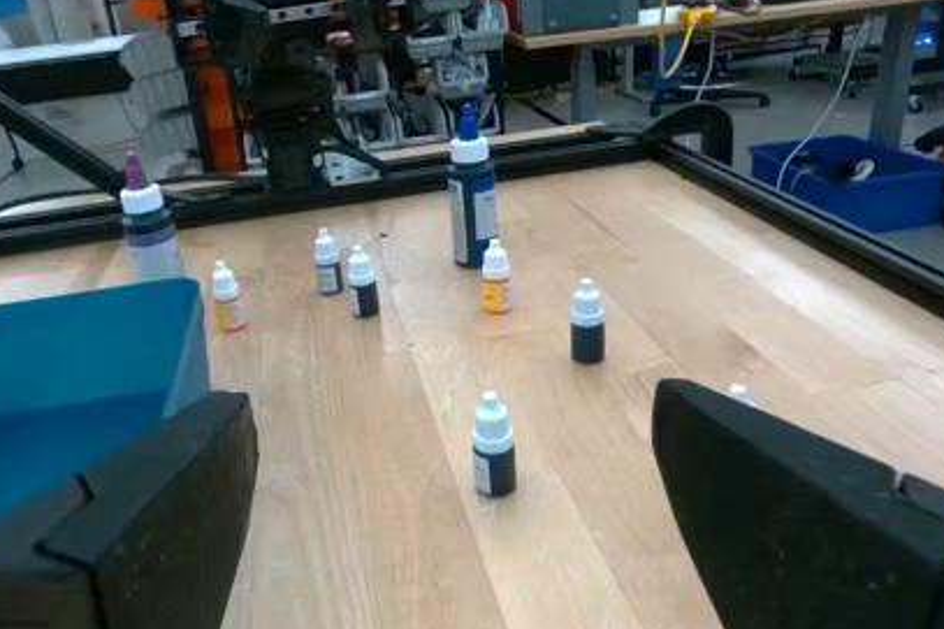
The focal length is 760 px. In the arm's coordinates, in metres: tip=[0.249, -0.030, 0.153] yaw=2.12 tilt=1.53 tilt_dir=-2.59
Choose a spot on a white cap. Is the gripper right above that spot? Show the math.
White cap: at (492, 416)
Where the gripper would land: below the image
Gap right in the image ~ 0.021 m
Gap up in the image ~ 0.183 m
Image right, in the arm's axes = (cos(yaw), sin(yaw)) = (cos(2.12), sin(2.12)) = (-0.522, 0.853)
Image up, in the arm's axes = (-sin(yaw), cos(yaw)) = (-0.853, -0.522)
Move = gap right * image right + gap up * image up = 0.021 * (-0.522, 0.853) + 0.183 * (-0.853, -0.522) = (-0.167, -0.078) m
New position = tip + move = (0.249, -0.030) + (-0.167, -0.078) = (0.082, -0.108) m
Distance to move = sqrt((-0.167)**2 + (-0.078)**2) = 0.184 m
Lined up (within 0.02 m)? 0.184 >= 0.02, so no
